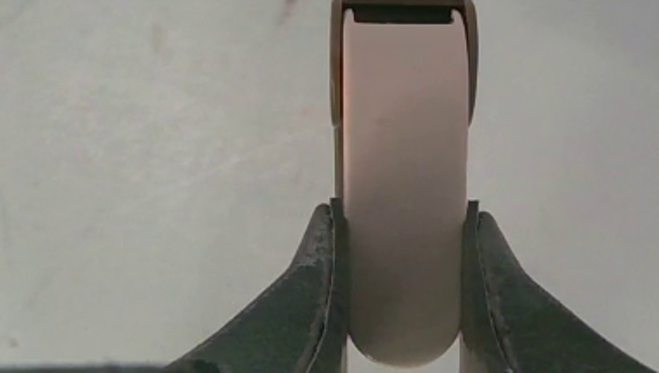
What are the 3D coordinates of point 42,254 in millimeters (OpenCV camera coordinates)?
(-117, 27, 326)

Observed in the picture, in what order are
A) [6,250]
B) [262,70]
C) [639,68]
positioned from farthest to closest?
[6,250] > [262,70] > [639,68]

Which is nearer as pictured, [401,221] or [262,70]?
[401,221]

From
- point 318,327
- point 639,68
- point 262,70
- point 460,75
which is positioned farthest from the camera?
point 262,70

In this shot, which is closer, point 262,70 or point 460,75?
point 460,75

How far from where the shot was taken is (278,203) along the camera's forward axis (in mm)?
277

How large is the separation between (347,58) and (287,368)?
0.07m

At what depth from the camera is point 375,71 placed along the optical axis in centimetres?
13.0

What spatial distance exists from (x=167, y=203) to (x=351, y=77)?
17.9 cm

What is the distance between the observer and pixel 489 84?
0.23 metres

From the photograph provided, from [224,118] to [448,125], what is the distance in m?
0.15

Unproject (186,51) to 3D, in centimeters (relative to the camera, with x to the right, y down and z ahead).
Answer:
(-4.9, -4.8, 26.7)

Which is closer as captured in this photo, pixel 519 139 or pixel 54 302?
pixel 519 139

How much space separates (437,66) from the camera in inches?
5.09

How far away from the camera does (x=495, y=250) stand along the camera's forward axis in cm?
11.3

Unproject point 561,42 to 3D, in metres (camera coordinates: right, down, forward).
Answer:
(0.071, -0.044, 0.220)

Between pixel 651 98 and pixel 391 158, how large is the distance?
4.89 inches

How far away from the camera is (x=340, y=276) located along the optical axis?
0.10 meters

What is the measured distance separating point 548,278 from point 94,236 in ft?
0.59

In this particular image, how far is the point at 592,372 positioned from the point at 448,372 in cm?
21.7

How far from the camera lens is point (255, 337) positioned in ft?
0.28

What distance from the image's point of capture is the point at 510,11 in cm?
22.2

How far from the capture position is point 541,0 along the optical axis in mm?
218
